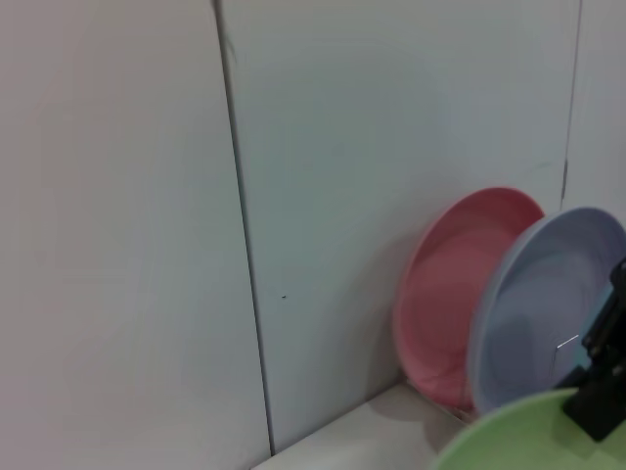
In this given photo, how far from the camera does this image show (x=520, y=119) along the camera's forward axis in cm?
59.0

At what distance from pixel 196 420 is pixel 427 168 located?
0.282 metres

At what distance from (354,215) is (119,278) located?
0.641ft

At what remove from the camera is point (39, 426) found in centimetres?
36.4

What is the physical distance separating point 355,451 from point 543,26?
1.398ft

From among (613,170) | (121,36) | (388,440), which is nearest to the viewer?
(121,36)

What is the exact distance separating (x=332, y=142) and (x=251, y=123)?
0.241ft

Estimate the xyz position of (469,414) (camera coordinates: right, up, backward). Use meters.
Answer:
(0.140, -0.151, -0.513)

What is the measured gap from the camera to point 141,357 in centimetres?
39.5

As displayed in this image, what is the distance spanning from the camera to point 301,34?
401 millimetres

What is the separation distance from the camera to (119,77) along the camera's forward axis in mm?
335

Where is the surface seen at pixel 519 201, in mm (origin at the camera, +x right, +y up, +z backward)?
(186, 32, -522)

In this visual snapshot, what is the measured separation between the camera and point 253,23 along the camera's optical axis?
37.7 cm

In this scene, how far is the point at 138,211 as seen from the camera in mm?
364

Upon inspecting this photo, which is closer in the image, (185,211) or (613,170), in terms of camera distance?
(185,211)

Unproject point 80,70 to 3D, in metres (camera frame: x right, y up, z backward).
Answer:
(-0.120, 0.089, -0.321)

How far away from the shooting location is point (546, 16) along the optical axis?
0.571 metres

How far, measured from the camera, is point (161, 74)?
0.349 m

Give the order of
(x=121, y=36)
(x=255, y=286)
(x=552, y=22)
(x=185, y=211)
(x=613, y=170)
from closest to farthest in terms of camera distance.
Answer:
1. (x=121, y=36)
2. (x=185, y=211)
3. (x=255, y=286)
4. (x=552, y=22)
5. (x=613, y=170)

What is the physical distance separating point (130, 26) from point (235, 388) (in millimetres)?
265

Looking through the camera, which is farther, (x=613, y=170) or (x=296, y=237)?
(x=613, y=170)

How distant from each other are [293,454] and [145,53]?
0.332 meters

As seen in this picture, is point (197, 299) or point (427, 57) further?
point (427, 57)
